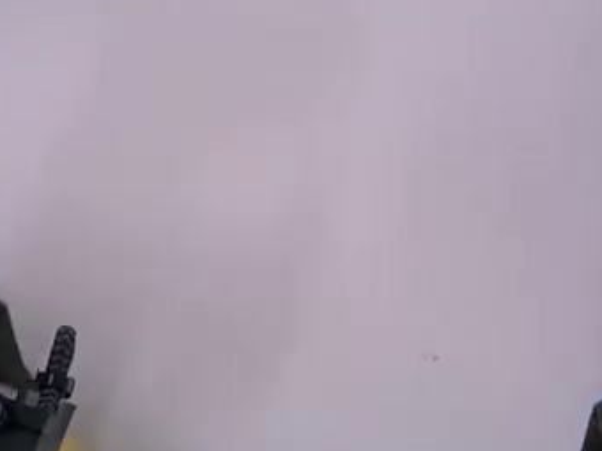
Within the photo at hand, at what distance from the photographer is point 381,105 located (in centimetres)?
37.4

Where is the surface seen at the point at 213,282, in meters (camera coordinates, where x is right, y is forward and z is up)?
(-0.042, 0.327, -0.027)

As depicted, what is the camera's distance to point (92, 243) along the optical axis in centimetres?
33.4

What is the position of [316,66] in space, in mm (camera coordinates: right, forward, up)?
(8, 385, 89)

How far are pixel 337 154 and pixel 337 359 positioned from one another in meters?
0.107

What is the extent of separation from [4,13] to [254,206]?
20.1 centimetres

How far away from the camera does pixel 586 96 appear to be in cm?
38.1

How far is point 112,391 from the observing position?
30.3cm

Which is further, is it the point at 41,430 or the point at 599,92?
the point at 599,92

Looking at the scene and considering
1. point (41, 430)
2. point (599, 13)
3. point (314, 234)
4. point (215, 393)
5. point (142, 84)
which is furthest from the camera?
point (599, 13)

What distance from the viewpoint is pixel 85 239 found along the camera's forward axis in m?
0.334

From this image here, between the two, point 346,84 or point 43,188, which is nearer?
point 43,188

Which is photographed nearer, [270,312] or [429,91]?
[270,312]

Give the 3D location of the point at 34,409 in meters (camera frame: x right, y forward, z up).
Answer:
(-0.068, 0.174, -0.047)

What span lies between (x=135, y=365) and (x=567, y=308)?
0.197m

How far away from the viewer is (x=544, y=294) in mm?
330

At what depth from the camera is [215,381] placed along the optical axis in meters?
0.307

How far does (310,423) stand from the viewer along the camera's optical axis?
301 mm

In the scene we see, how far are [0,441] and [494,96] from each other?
301 mm

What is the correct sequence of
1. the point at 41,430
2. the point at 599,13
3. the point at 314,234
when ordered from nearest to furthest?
the point at 41,430, the point at 314,234, the point at 599,13

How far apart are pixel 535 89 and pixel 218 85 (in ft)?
0.561

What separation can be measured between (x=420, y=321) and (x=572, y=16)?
209 mm

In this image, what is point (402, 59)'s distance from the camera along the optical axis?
0.388 m
